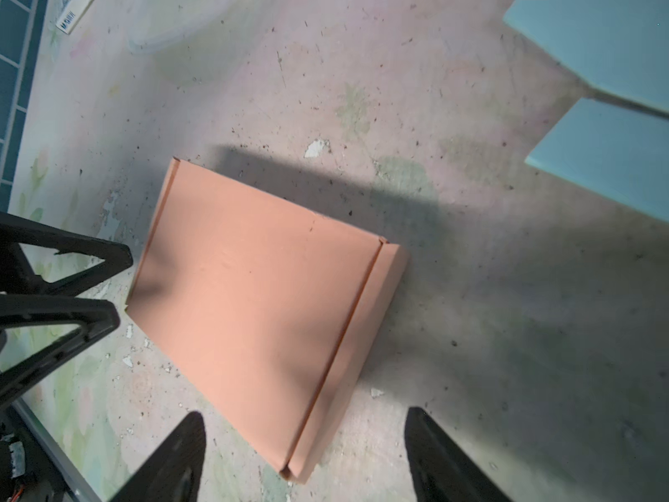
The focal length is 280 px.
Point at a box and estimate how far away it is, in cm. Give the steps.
Location: (262, 291)
Edge pixels: (214, 405), (292, 203)
Size in pixels = sqrt((292 - 214)^2 + (405 - 203)^2) = 217 px
True size: about 10.2 cm
Depth = focal length * true size / size in pixels = 280 * 10.2 / 217 = 13.2 cm
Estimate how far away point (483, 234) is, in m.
0.13
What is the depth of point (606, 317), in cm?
10.7
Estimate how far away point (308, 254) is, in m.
0.13
